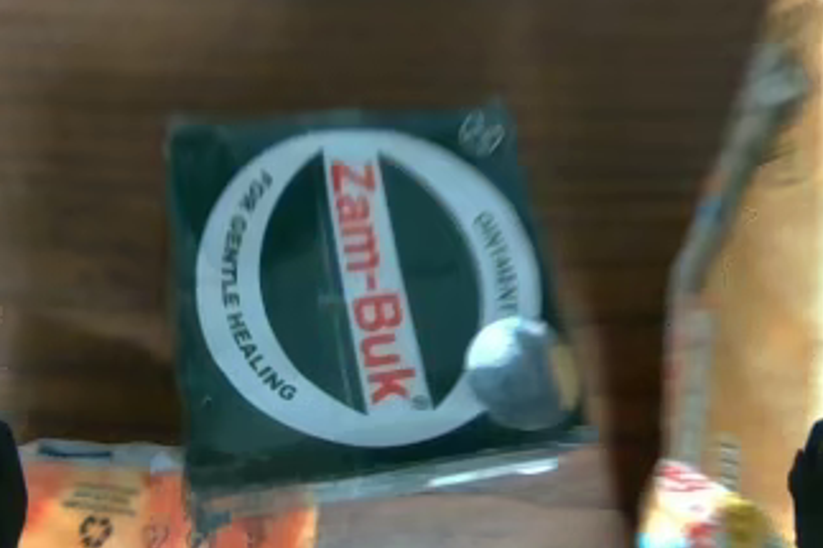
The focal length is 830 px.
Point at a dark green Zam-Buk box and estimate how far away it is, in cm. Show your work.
Pixel: (375, 358)
Endpoints: (180, 321), (551, 287)
Size in the image = sqrt((551 - 180)^2 + (321 - 287)^2) = 373 px
Physical size ≈ 5.8 cm
Depth = focal length * physical size / size in the image = 830 * 5.8 / 373 = 12.9 cm
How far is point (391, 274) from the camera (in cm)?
13.0
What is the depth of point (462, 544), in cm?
16.1
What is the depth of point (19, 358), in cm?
15.4
